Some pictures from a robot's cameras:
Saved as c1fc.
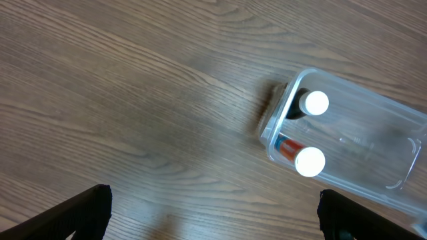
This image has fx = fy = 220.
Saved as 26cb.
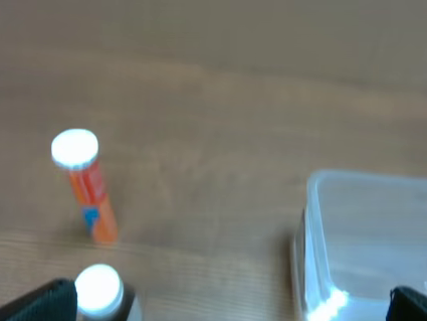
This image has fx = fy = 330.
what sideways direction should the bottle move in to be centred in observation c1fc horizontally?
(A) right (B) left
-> B
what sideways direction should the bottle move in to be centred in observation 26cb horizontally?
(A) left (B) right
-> B
